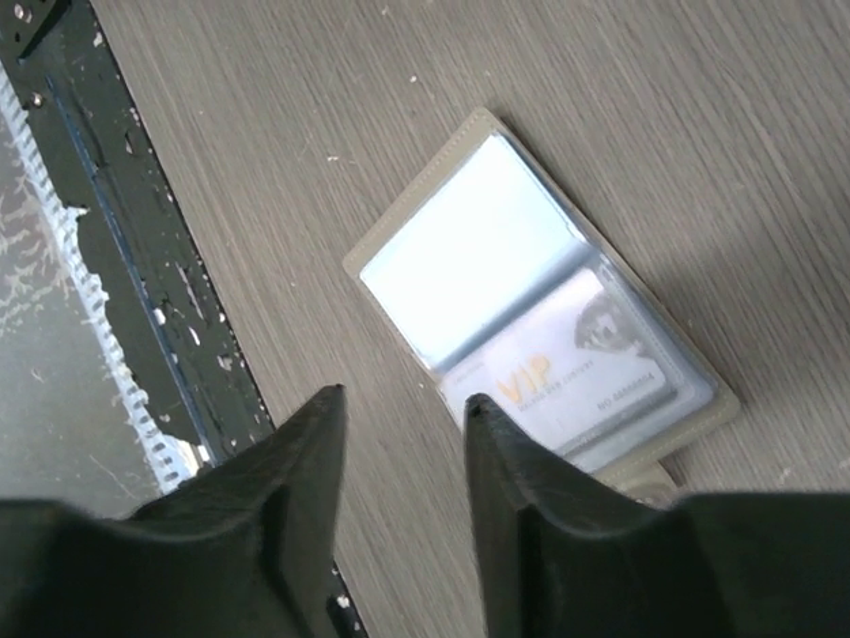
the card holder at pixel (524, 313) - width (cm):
9.9
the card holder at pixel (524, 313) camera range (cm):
25.0
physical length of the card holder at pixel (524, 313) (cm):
15.9
